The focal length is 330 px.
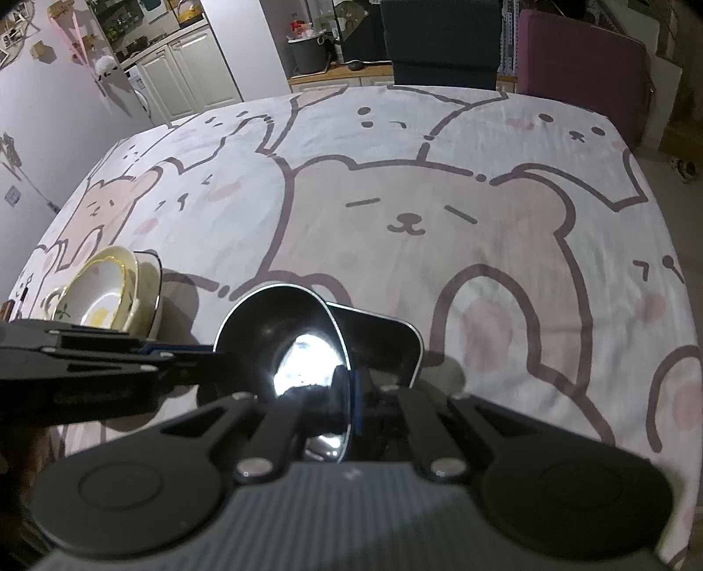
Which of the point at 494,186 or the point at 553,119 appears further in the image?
the point at 553,119

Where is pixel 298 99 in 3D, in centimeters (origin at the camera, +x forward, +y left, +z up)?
(51.0, 9.9, 35.9)

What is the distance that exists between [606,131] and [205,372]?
1.879 ft

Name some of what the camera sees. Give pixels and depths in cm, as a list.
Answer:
- dish [391,341]: 19.2 cm
- bear-print tablecloth [439,211]: 30.5 cm

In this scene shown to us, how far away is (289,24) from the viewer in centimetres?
161.8

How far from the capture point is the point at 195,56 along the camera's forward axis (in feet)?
5.66

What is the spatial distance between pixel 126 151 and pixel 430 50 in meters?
0.96

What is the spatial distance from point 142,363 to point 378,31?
7.005ft

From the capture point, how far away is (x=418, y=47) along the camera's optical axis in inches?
32.78

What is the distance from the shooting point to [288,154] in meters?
0.41

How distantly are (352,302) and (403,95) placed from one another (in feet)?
1.25

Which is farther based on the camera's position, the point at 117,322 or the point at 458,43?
the point at 458,43

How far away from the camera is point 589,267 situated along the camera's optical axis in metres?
0.24

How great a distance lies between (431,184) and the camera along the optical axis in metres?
0.33

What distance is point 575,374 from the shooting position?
0.653ft

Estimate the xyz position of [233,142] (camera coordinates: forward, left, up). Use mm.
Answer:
(470, 197, 253)

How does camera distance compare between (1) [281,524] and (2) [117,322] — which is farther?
(2) [117,322]

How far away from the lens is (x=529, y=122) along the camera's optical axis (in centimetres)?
36.3
